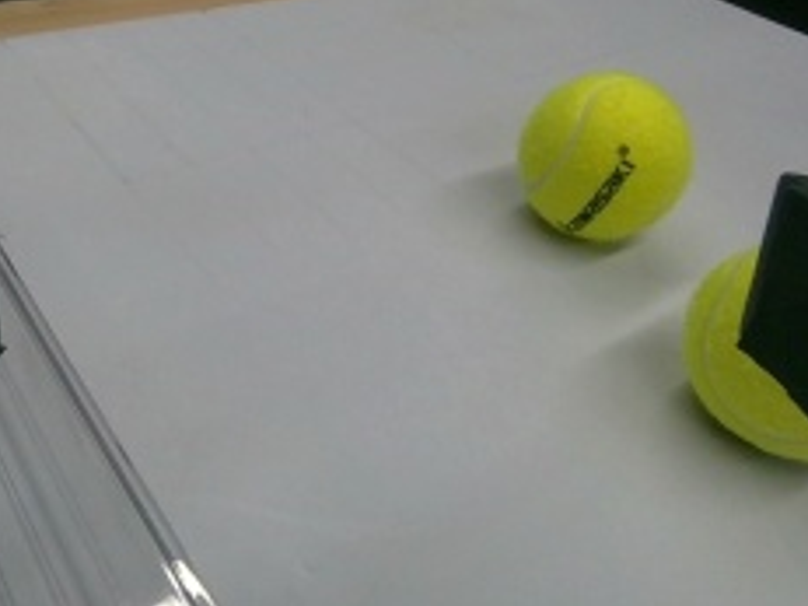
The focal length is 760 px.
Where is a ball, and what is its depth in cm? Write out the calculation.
Position in the image: (606, 145)
Opposite edges: (519, 157), (690, 157)
Apparent span = 690 - 519 = 171 px
Actual span: about 6.4 cm
Distance from the camera = focal length * actual span / apparent span = 760 * 6.4 / 171 = 28.4 cm
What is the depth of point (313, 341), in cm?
25.4
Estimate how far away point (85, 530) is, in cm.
19.1
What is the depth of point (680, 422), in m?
0.244
